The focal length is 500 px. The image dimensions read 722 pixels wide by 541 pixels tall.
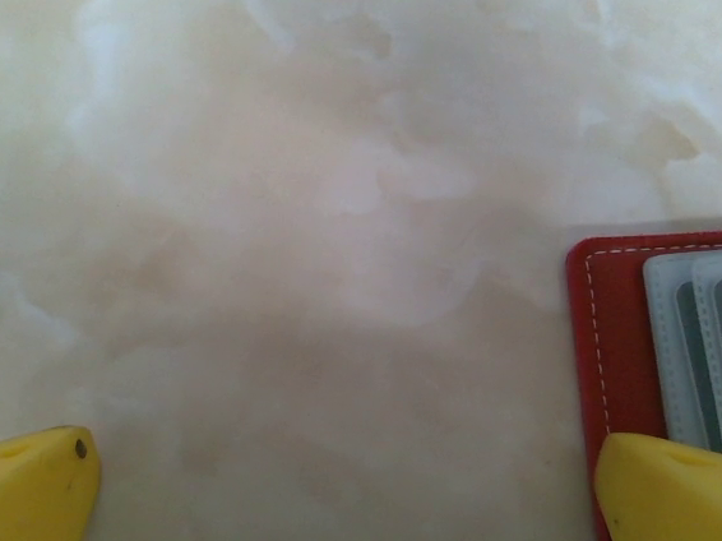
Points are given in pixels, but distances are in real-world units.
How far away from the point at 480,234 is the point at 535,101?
0.032 metres

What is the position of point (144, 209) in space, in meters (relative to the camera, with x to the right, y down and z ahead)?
(-0.044, -0.012, 0.101)

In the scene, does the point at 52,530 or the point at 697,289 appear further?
the point at 697,289

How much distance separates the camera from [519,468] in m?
0.098

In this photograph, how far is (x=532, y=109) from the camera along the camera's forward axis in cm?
10.8

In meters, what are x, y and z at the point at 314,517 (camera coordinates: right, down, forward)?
(-0.009, 0.047, 0.095)

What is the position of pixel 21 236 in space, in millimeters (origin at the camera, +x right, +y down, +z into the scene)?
(-69, -7, 99)

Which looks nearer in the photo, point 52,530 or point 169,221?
point 52,530

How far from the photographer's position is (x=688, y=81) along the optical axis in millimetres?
111

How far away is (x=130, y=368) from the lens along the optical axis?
97 millimetres

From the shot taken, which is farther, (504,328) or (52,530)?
(504,328)

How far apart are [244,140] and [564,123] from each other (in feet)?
0.223

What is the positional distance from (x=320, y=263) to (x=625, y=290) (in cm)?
6.2

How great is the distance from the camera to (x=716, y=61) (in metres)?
0.112

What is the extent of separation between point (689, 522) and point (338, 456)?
5.7 cm

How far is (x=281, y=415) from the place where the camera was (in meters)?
0.097

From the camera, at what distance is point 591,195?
106 millimetres

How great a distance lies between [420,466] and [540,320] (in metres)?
0.037

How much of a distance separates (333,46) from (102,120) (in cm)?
5.1

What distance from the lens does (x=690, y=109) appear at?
0.110 metres

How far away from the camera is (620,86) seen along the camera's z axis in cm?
11.0
